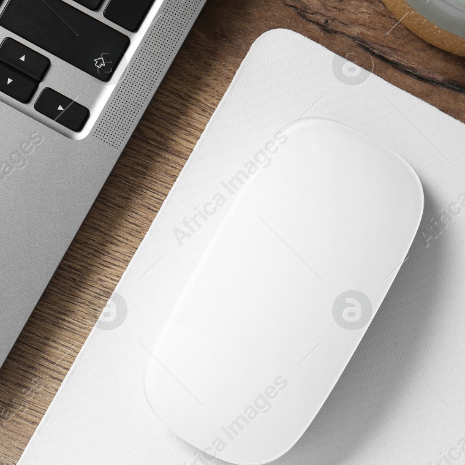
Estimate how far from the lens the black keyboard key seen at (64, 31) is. 27.5 cm
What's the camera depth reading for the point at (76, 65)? 27.7 cm
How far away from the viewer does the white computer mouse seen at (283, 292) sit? 26.3 cm
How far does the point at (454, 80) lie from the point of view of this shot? 29.2 cm
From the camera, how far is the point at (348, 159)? 27.1 cm
